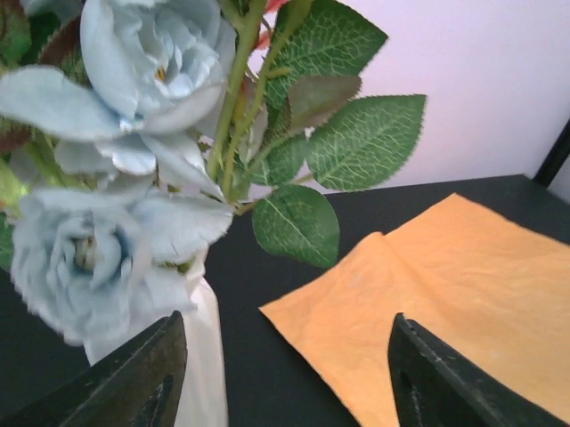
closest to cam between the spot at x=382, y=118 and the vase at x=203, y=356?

The spot at x=382, y=118 is the nearer one.

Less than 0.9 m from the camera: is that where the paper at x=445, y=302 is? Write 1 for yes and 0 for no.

1

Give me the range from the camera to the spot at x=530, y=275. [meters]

Roughly 0.55 m from the viewpoint.

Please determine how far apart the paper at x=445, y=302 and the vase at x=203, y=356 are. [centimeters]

About 38 cm, straight-line.

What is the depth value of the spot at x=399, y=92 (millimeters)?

I'd estimate 596 mm.

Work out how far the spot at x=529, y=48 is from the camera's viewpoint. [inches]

About 24 in.

